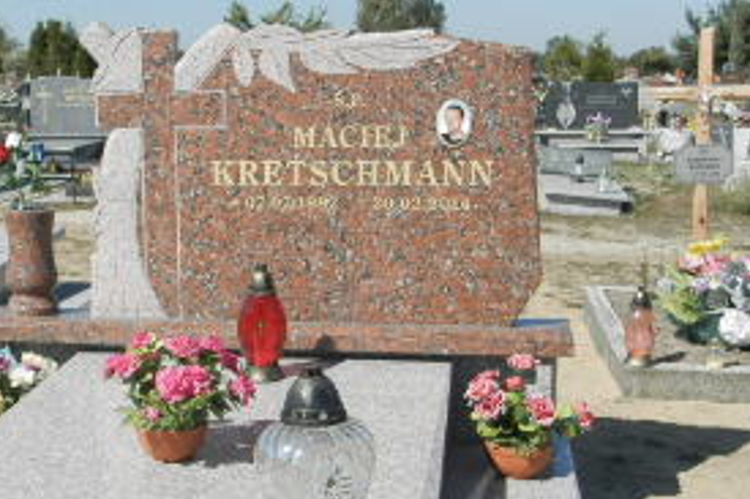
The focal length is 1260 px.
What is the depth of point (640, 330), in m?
4.363
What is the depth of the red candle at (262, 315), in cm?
358.7
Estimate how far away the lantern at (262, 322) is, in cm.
358.7
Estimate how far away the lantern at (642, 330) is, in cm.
442.0
